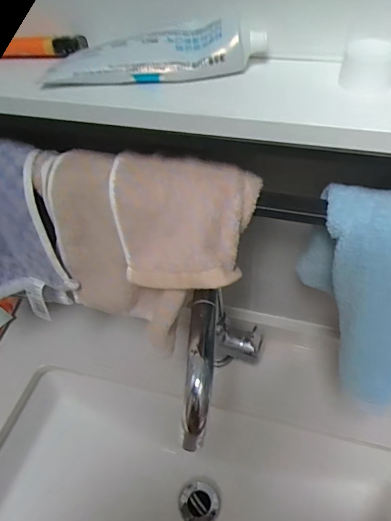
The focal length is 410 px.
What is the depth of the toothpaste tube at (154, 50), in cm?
28.7
